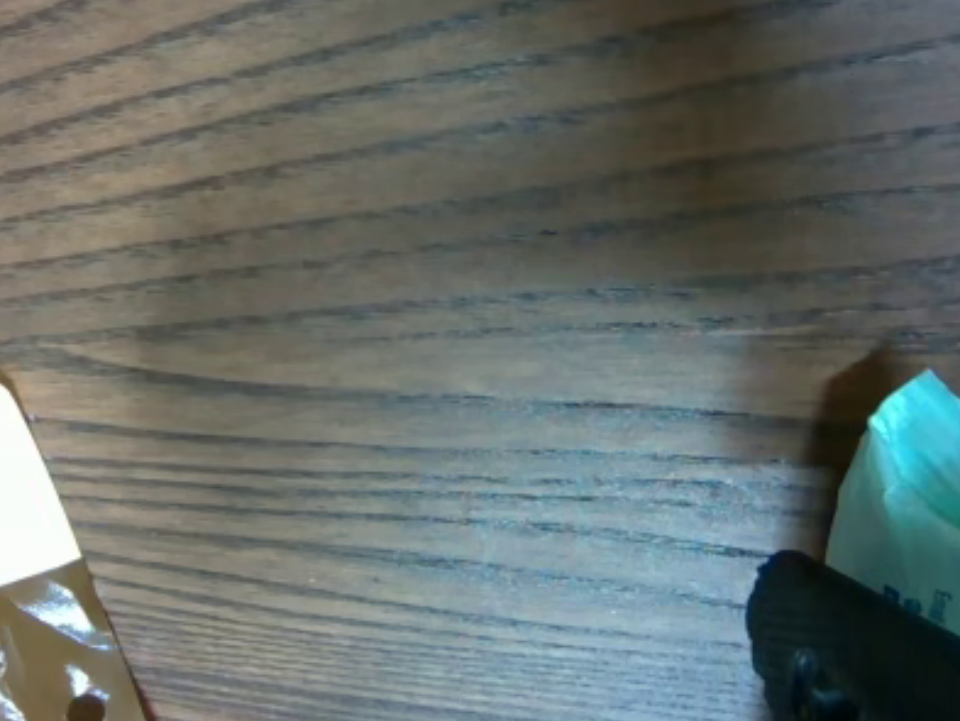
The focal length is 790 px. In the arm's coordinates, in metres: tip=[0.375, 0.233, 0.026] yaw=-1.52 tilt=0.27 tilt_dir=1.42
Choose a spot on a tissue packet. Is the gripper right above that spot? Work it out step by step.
Tissue packet: pixel (958, 536)
Going straight down, the gripper lands at: (429, 449)
Offset right in the image: about 0.066 m
Offset up in the image: about 0.010 m, ignoring height (the point only appears below the landing spot because of the viewpoint)
Image right, in the arm's axes = (cos(yaw), sin(yaw)) = (cos(-1.52), sin(-1.52)) = (0.051, -0.999)
Image up, in the arm's axes = (-sin(yaw), cos(yaw)) = (0.999, 0.051)
Move = offset right * image right + offset up * image up = 0.066 * (0.051, -0.999) + 0.010 * (0.999, 0.051) = (0.013, -0.065) m
Goal = tip + move = (0.375, 0.233) + (0.013, -0.065) = (0.388, 0.168) m
Length of the move = sqrt(0.013^2 + (-0.065)^2) = 0.066 m
Lined up (within 0.02 m)? 0.066 >= 0.02, so no
